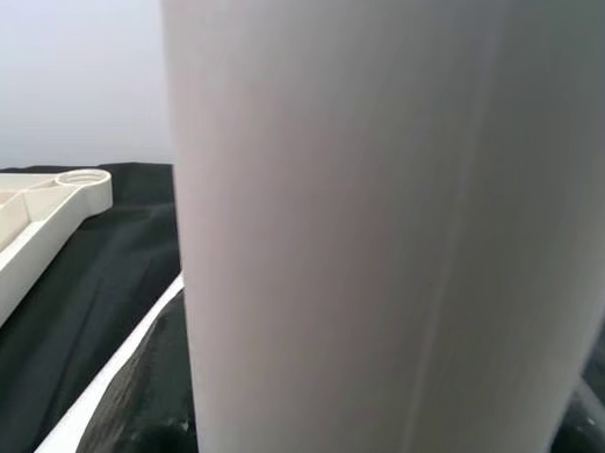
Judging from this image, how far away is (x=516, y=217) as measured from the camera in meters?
0.04

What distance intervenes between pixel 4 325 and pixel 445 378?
0.30 metres

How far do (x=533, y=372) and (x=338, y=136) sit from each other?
3.6 cm

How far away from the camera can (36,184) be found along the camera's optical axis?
429 millimetres

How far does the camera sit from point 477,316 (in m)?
0.05

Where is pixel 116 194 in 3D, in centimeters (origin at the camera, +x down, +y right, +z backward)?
(-3.4, -19.9, -49.1)

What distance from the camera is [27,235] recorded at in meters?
0.36

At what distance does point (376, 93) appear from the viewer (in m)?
0.04

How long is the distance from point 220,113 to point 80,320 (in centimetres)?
27.7

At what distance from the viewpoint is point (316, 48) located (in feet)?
0.13

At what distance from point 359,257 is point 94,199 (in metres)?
0.45

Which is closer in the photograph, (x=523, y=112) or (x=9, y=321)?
(x=523, y=112)

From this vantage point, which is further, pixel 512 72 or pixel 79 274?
pixel 79 274

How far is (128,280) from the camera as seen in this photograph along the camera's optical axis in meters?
0.33

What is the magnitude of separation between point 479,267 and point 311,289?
0.054 ft

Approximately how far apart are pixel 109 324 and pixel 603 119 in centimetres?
28.6

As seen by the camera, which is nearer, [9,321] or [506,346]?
[506,346]

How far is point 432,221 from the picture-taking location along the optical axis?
44mm

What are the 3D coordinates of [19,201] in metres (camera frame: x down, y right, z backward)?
(-0.022, -0.249, -0.398)

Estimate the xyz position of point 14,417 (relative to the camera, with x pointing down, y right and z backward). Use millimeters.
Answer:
(87, -132, -205)

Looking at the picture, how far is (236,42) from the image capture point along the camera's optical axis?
43 millimetres
